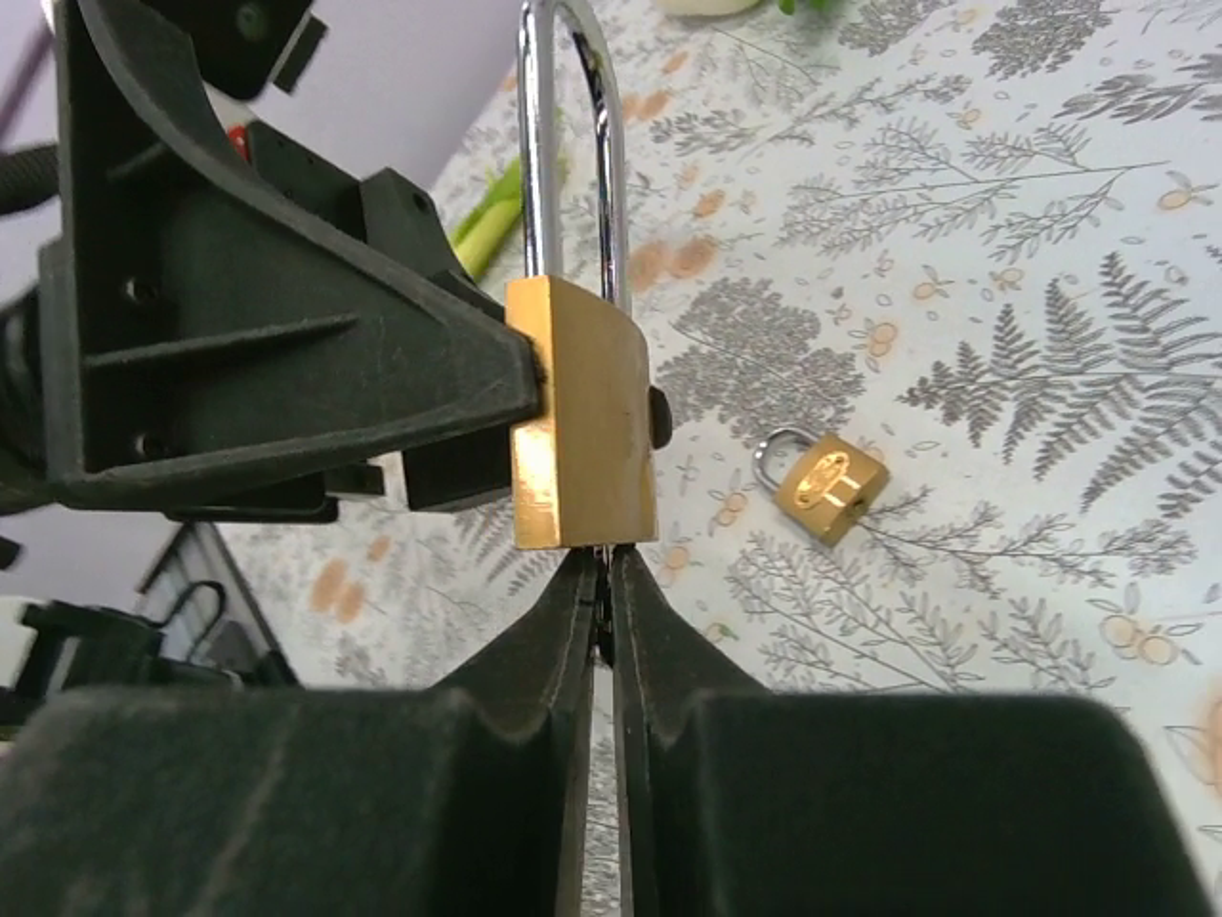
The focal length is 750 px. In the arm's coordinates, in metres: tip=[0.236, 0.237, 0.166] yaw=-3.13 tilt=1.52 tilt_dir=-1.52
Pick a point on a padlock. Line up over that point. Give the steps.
Padlock: at (585, 442)
Where the gripper would land: (604, 563)
Gap right in the picture: about 0.018 m (measured parallel to the ground, though from here the point appears left of the landing spot)
Gap up in the picture: about 0.006 m
Picture right, in the arm's axes = (cos(yaw), sin(yaw)) = (cos(-3.13), sin(-3.13)) = (-1.000, -0.012)
Picture up, in the arm's axes = (-sin(yaw), cos(yaw)) = (0.012, -1.000)
Move = gap right * picture right + gap up * picture up = 0.018 * (-1.000, -0.012) + 0.006 * (0.012, -1.000) = (-0.018, -0.006) m
Target = tip + move = (0.236, 0.237) + (-0.018, -0.006) = (0.218, 0.231) m
Distance to move = sqrt((-0.018)^2 + (-0.006)^2) = 0.019 m
Lined up before moving (within 0.02 m)? 0.019 < 0.02, so yes
